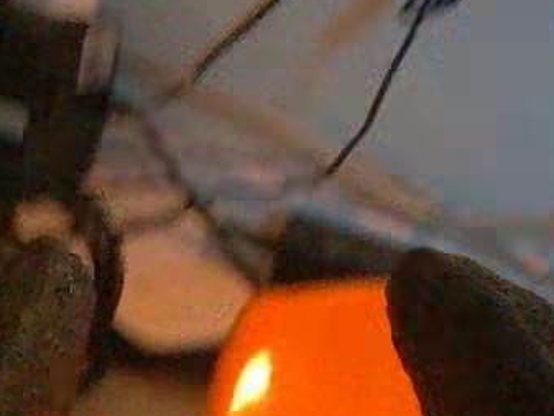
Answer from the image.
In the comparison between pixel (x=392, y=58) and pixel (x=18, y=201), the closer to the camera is pixel (x=18, y=201).
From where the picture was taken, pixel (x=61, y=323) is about 8.1 centimeters away.
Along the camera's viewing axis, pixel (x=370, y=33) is 44.6 centimeters out.
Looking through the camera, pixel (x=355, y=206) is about 49.0 centimeters away.
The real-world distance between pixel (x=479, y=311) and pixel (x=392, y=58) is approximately 38.1 centimeters.
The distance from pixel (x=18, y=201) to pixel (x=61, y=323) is 29.0 centimeters.
